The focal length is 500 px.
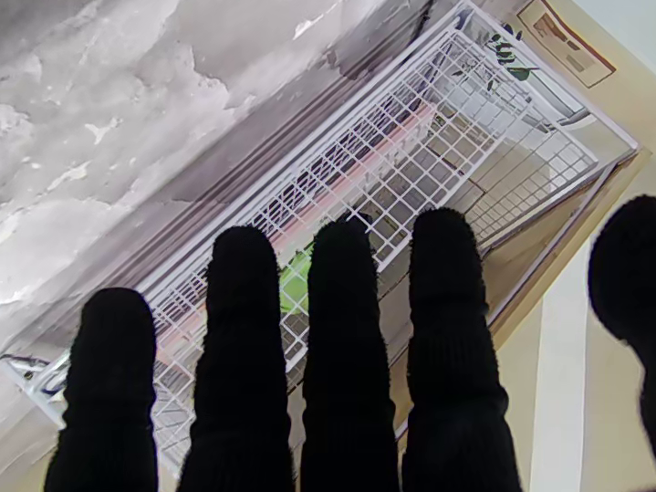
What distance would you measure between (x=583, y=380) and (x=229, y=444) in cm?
58.0

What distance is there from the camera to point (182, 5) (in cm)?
17.7

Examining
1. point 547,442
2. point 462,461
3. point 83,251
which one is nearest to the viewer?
point 462,461

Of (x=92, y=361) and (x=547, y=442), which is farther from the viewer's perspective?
(x=547, y=442)

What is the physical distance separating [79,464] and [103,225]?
0.171 metres

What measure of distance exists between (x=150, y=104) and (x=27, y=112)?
52 mm

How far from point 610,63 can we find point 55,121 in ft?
2.763

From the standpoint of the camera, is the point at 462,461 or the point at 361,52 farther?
the point at 361,52

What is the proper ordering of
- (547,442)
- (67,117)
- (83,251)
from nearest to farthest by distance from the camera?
(67,117) < (83,251) < (547,442)

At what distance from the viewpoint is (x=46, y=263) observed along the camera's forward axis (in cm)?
23.9

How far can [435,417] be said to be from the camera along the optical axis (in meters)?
0.093

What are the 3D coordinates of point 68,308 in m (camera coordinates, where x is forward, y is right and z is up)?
(0.296, -0.147, -0.036)

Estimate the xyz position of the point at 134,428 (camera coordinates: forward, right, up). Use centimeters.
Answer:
(10.7, -4.0, -3.8)

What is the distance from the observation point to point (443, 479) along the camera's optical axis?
0.086m

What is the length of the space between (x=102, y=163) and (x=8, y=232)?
43 millimetres

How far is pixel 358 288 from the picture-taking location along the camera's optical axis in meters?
0.120

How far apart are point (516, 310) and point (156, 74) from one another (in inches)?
9.21

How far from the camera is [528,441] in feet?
1.733

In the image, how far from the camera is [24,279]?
0.773ft

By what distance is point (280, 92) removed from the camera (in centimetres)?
29.2

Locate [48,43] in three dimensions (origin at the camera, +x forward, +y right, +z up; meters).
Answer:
(0.148, -0.078, 0.057)

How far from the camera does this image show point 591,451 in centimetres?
52.5

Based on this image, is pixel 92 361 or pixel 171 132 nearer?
pixel 92 361
